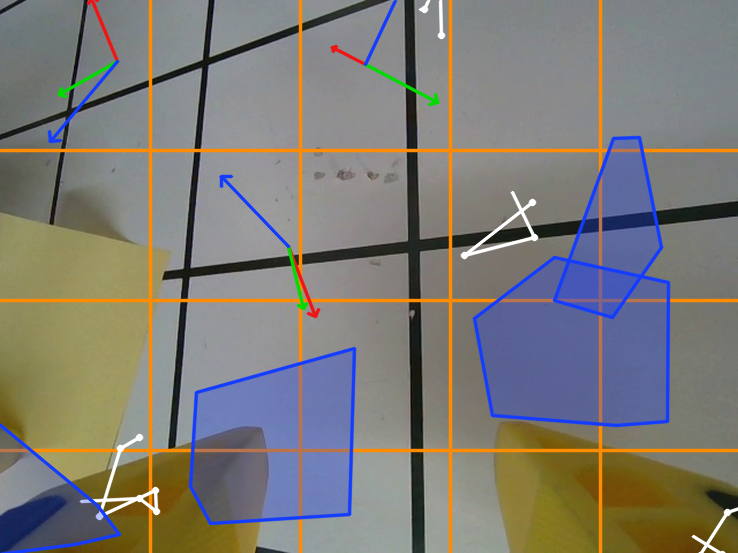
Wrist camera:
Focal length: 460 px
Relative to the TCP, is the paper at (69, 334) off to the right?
nope
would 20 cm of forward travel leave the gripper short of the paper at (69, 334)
nope
